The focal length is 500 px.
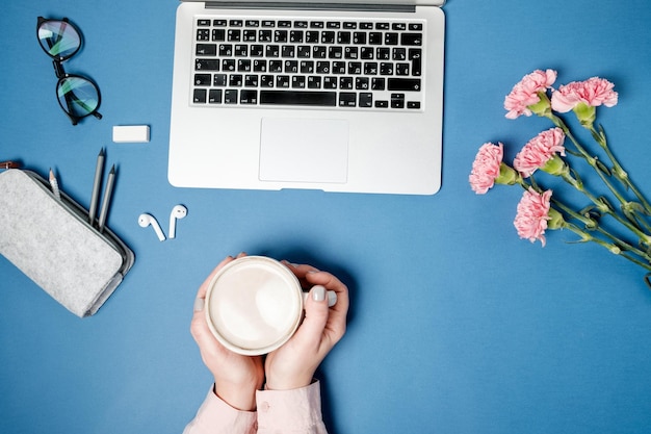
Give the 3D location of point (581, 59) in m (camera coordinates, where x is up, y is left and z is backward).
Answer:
(0.26, -0.42, -0.81)

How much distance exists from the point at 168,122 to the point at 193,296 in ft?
0.96

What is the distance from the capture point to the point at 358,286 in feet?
2.65

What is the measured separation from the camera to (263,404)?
718 millimetres

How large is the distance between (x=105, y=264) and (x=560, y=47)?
0.81m

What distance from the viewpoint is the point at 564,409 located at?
0.79 metres

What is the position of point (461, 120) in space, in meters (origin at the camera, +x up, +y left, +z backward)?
(0.16, -0.22, -0.81)

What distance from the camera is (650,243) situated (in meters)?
0.73

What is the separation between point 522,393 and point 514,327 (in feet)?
0.35

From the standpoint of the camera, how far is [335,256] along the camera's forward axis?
2.67 ft

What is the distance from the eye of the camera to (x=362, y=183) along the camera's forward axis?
0.79 meters

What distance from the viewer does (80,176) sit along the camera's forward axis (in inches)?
33.3

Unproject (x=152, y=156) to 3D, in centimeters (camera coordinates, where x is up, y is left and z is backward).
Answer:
(10, 29, -84)

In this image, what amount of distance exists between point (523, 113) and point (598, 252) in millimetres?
252

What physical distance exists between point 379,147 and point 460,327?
0.32 metres

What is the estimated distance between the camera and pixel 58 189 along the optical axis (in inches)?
32.8

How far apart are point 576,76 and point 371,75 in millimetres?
335

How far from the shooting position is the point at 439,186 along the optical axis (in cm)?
80
